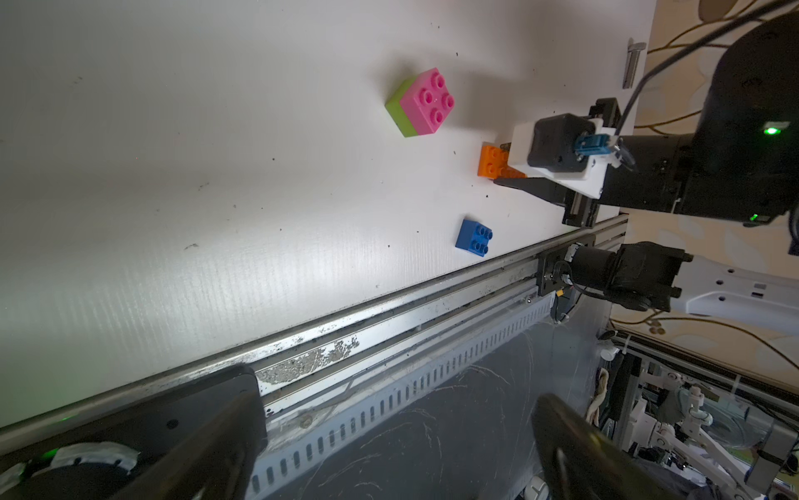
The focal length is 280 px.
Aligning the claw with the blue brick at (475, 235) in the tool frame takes 0.087 m to the right and 0.037 m down.
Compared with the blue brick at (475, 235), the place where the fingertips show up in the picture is lower.
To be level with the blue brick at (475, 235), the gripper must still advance 0.217 m.
